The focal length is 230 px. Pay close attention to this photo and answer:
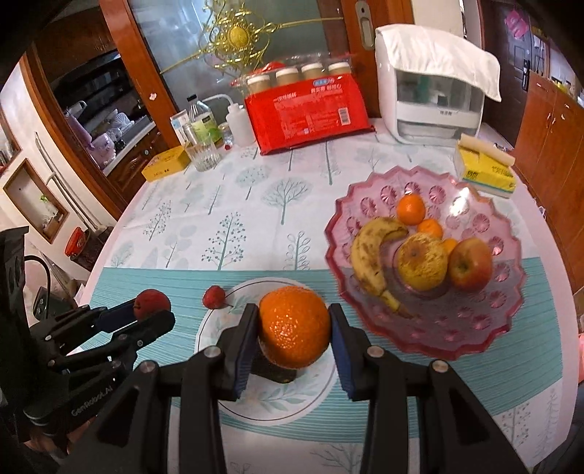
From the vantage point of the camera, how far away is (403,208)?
0.917ft

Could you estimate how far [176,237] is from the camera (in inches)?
16.65

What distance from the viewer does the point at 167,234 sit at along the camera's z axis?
0.438 meters

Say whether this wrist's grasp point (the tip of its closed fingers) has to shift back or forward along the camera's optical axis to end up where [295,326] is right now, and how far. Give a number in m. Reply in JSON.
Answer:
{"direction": "back", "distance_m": 0.026}

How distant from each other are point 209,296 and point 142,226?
36.4 centimetres

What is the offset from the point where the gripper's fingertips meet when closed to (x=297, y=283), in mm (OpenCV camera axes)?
(5, 9, 179)

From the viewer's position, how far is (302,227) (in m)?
0.364

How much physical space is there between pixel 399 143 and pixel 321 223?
319 millimetres

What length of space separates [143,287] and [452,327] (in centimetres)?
50.4

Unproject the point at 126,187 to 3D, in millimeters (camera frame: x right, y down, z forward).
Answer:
(-1148, -434, 1180)

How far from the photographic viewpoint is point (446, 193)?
0.280 metres

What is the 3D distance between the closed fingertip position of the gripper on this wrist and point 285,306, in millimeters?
22

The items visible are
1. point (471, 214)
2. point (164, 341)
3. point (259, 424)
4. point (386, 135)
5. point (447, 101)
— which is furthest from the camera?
point (386, 135)

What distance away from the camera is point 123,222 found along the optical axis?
1.764 ft

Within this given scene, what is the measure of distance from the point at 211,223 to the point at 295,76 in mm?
394

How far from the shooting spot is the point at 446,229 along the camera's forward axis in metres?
0.283

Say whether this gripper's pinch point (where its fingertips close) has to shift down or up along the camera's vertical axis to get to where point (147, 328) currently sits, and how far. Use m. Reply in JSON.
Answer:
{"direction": "down", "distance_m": 0.018}

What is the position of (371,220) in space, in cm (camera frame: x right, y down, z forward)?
(10.2, -3.9, 27.4)

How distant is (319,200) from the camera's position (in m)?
0.391

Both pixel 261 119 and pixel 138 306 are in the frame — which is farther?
pixel 261 119

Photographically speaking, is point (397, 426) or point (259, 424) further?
point (259, 424)

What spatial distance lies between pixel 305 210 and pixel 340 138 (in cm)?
26.8

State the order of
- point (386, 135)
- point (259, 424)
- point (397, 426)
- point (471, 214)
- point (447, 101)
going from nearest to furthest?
point (397, 426) < point (259, 424) < point (471, 214) < point (447, 101) < point (386, 135)

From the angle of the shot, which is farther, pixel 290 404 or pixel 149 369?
pixel 290 404

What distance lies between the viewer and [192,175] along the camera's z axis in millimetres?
563

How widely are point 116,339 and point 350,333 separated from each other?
140 millimetres

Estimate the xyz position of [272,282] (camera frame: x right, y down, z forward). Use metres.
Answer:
(-0.029, 0.045, 0.318)
